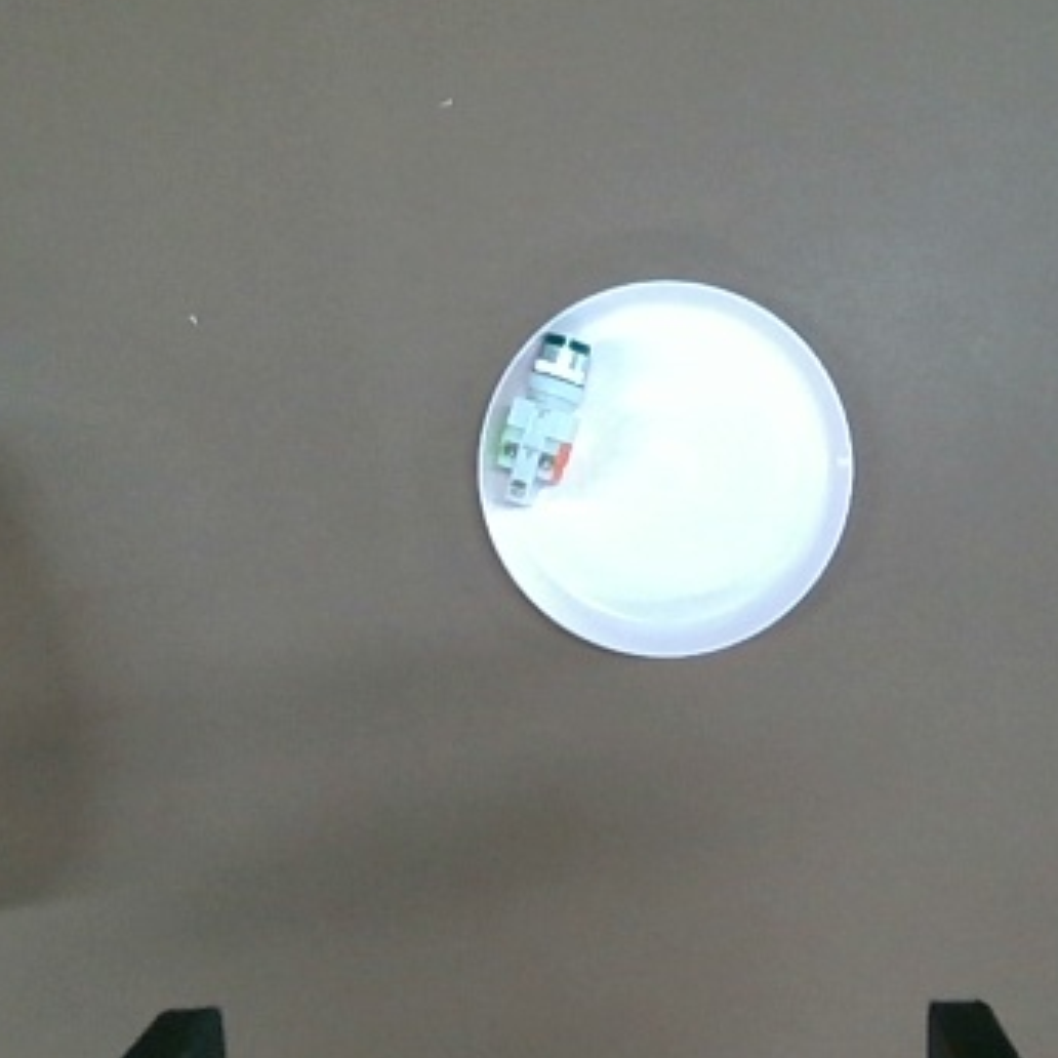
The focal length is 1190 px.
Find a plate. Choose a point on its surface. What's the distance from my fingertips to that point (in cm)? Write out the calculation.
Where the fingertips would meet: at (577, 1028), depth: about 16.4 cm
Plate: at (693, 515), depth: about 60.4 cm
Forward = object depth - fingertip depth = 60.4 - 16.4 = 44.0 cm
Right of the fingertips: about 3.0 cm
Down from the fingertips: about -10.0 cm
Total distance = sqrt(forward^2 + right^2 + down^2) = sqrt(44.0^2 + 3.0^2 + (-10.0)^2) = 45.2 cm
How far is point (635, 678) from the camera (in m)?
0.616
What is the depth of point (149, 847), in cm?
63.1
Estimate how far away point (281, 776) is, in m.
0.625
